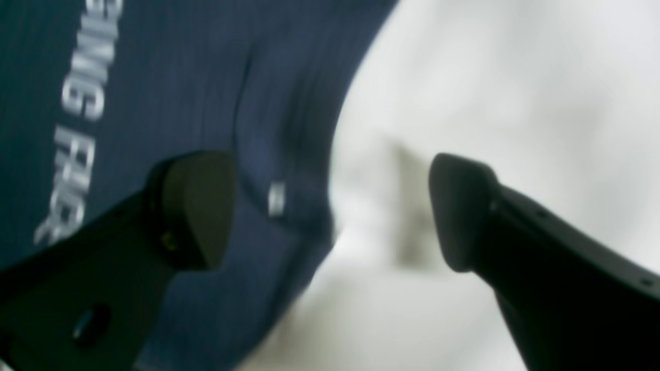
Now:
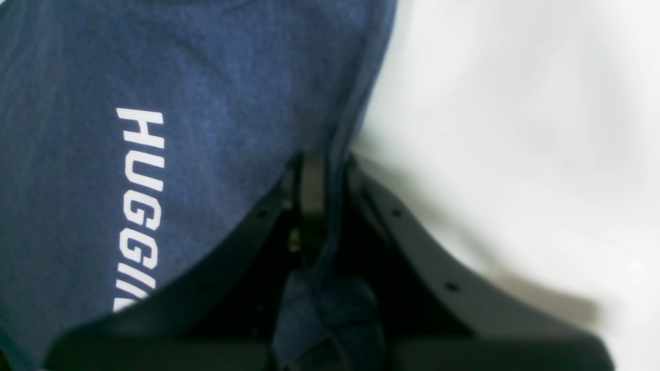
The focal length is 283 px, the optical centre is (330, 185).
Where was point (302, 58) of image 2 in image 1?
out of view
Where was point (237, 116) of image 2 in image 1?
out of view
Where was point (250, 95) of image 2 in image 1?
out of view
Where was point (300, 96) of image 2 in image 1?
out of view
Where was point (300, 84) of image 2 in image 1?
out of view
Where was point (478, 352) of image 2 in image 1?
on the gripper
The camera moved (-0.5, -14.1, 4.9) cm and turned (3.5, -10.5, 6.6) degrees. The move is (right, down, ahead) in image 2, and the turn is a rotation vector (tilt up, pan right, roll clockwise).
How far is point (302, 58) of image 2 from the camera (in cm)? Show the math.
In image 1: out of view, so can't triangulate
Depth by eye: about 11.5 cm
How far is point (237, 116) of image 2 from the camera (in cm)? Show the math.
In image 1: out of view, so can't triangulate
Depth by eye: about 12.4 cm
